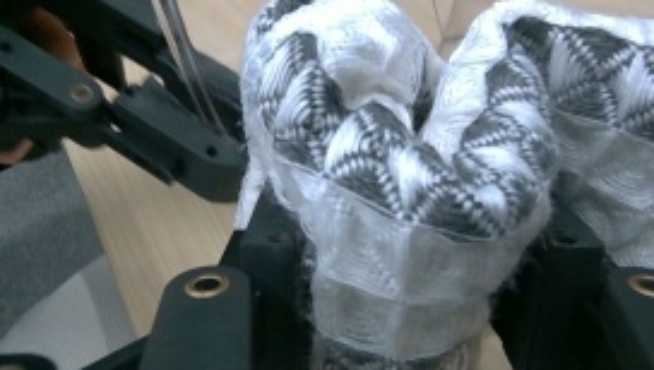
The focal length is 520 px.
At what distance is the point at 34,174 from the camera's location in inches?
58.62

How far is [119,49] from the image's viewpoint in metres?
0.168

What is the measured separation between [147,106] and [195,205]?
124 millimetres

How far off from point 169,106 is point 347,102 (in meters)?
0.084

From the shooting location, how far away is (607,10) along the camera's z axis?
10.18 inches

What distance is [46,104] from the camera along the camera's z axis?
0.133 metres

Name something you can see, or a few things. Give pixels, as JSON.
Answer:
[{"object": "rolled black-and-white socks", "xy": [467, 152]}]

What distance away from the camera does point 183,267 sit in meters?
0.228

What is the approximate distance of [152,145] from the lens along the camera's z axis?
13.9 centimetres

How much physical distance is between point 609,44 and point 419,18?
25.1 cm

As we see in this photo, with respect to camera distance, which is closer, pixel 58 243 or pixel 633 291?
pixel 633 291

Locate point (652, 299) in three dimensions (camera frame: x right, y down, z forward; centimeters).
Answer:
(4.0, 1.4, 6.2)

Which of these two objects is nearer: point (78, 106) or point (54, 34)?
point (78, 106)

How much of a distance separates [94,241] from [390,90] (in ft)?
4.231

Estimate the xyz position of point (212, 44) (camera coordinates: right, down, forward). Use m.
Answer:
(-0.077, -0.096, 0.355)

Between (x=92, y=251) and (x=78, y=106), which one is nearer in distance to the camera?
(x=78, y=106)

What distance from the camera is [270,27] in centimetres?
7.3

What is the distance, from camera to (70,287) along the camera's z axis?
1.078 ft
